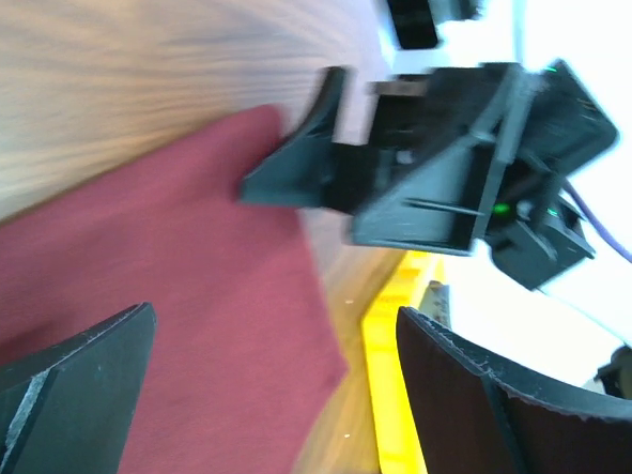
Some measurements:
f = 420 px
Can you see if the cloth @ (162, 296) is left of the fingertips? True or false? true
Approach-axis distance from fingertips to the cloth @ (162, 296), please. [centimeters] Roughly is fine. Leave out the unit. 4
